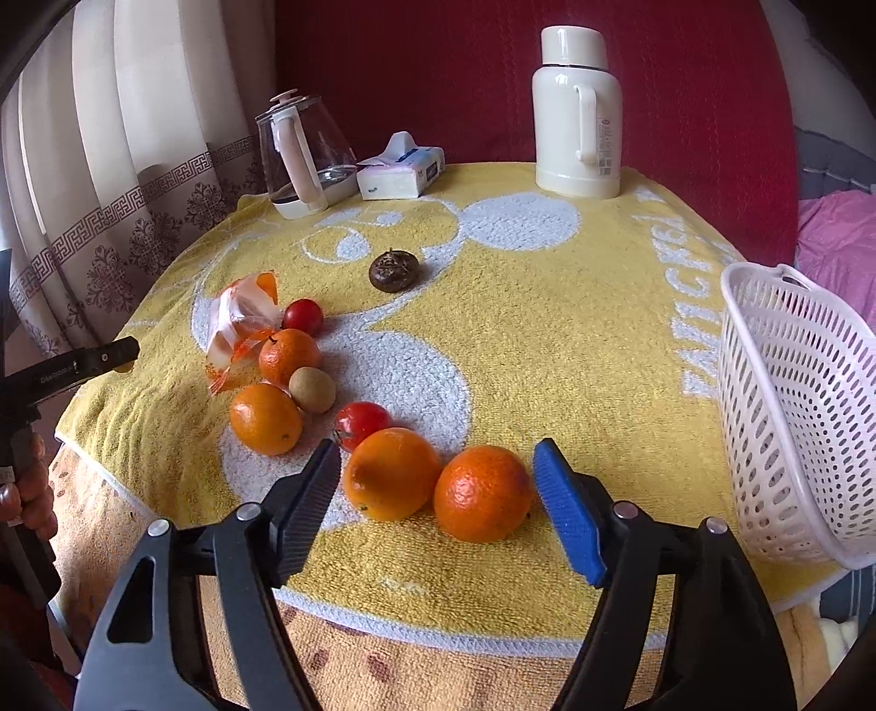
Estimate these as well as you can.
From the camera's angle, does the orange at (x=485, y=490) head right if it's pushed at the red tomato at (x=302, y=314)?
[A] yes
[B] no
[B]

Sweeping across the picture rightward, which of the orange at (x=485, y=490) or the red tomato at (x=302, y=314) gets touched first?
[A] the orange
[B] the red tomato
[B]

